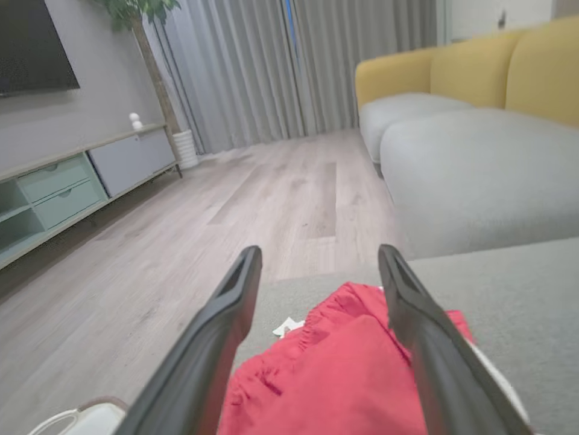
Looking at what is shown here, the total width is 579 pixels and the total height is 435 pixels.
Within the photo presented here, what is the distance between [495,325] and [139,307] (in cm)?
114.5

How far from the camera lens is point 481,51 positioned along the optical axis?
1487 mm

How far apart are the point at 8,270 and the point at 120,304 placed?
42.91 inches

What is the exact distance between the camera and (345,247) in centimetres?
114.9

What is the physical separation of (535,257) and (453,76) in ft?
6.473

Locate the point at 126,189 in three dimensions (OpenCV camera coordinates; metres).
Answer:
(-1.118, -0.192, 2.145)

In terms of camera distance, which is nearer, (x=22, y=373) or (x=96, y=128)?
(x=22, y=373)

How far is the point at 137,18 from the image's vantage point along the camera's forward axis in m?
2.709

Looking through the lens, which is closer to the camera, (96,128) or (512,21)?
(512,21)

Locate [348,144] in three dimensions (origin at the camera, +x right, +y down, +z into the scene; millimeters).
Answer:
(553, -678, 2727)

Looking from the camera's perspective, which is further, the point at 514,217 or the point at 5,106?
the point at 5,106

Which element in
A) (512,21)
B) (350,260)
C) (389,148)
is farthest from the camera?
(512,21)

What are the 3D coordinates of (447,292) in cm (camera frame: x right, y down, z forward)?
(18.1, 8.5, 31.7)

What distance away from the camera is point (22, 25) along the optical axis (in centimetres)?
183.7

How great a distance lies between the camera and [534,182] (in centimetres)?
53.7

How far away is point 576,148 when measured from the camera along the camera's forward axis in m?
0.616

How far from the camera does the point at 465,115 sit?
3.839ft

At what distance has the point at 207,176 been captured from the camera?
2.702 metres

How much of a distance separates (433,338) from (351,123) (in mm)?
3618

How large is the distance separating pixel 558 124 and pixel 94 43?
3115 millimetres

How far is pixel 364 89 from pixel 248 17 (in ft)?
5.220

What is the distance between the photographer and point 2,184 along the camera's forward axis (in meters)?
1.494

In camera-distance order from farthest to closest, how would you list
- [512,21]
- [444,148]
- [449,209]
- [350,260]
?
[512,21] > [350,260] > [444,148] > [449,209]
